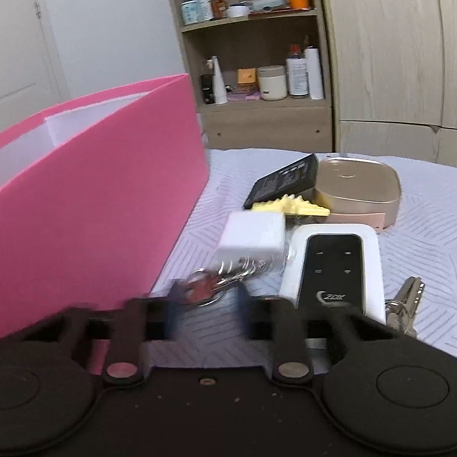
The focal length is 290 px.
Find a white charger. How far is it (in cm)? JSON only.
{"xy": [252, 240], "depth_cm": 16.8}
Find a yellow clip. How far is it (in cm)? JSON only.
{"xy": [289, 206], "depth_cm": 20.1}
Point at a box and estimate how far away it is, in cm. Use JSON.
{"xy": [71, 224], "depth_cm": 11.5}
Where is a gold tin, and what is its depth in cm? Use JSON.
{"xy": [360, 189], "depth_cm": 19.5}
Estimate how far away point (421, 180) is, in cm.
23.3
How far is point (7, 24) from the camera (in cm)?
92.9
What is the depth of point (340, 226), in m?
0.184
